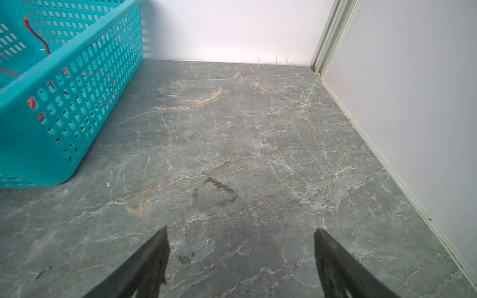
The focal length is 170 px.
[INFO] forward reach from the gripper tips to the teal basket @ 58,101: 0.091 m.
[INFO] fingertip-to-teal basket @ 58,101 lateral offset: 0.163 m left.
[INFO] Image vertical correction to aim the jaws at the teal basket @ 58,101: Up.
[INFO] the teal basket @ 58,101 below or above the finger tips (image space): Above.
